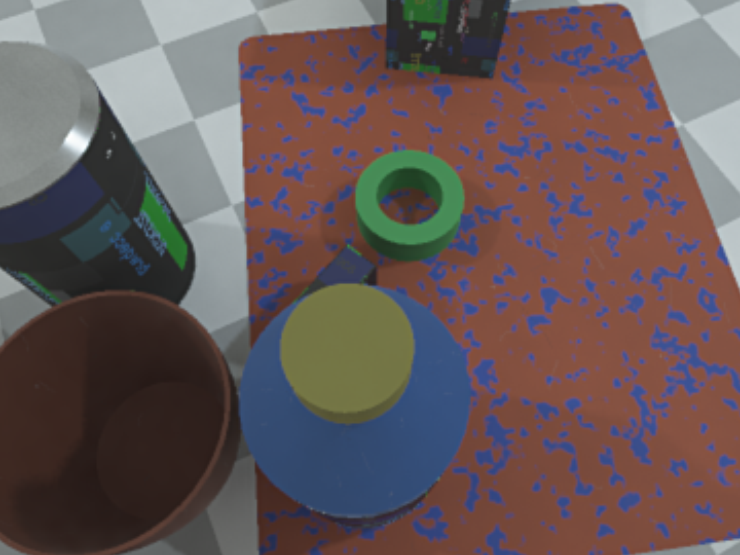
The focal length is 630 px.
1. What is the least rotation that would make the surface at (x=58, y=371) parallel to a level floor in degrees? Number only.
80
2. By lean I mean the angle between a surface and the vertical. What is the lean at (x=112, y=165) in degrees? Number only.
0
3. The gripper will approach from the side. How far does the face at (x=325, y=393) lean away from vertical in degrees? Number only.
89
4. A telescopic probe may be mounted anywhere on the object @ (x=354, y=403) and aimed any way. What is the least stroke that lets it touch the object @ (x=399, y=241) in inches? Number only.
2
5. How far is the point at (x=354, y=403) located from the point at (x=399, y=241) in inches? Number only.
6
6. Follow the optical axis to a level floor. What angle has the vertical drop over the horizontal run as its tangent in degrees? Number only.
66
